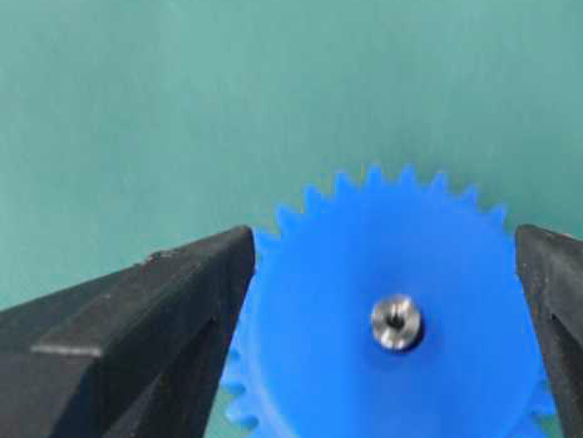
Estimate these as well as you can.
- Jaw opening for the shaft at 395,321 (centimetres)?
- 1.2 cm
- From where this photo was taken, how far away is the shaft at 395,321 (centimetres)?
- 19.4 cm
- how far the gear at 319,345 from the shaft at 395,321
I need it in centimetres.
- 1.9 cm
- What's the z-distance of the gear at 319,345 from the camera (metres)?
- 0.192 m
